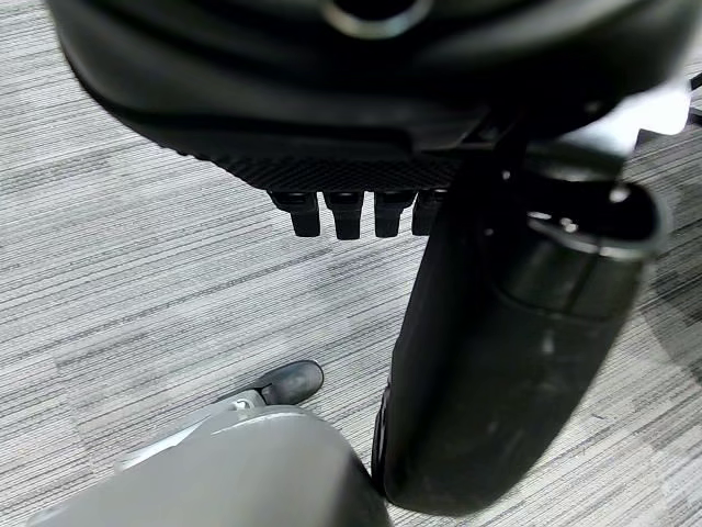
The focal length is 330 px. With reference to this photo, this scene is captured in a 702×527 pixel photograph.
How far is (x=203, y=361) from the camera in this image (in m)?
0.565

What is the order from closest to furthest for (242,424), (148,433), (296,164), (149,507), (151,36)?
1. (151,36)
2. (296,164)
3. (149,507)
4. (242,424)
5. (148,433)

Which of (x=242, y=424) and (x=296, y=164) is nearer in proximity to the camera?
(x=296, y=164)

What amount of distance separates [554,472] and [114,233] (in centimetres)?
90.4

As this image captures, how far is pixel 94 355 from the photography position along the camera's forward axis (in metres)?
0.538

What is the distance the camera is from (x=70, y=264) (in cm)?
55.0

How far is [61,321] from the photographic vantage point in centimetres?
53.7

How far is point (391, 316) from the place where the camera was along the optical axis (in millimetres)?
627

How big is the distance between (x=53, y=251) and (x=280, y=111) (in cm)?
71.3

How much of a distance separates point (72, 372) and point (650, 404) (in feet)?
3.542

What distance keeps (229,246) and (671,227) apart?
971 millimetres

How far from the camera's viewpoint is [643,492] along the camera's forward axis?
66.1cm

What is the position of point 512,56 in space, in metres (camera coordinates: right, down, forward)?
(0.017, -0.025, 0.039)

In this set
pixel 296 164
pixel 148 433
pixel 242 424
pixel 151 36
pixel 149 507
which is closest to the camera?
pixel 151 36

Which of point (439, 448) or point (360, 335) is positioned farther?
point (360, 335)

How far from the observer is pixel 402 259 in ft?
2.122

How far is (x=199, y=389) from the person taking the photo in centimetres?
55.7

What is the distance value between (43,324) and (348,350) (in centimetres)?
49.4

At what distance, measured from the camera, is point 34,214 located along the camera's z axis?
0.550 metres

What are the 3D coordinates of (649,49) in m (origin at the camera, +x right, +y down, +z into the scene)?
(0.032, -0.026, 0.038)

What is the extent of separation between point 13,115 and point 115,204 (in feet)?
0.779

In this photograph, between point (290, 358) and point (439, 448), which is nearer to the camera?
point (439, 448)

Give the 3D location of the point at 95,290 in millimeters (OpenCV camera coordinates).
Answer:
(-449, 25, 552)
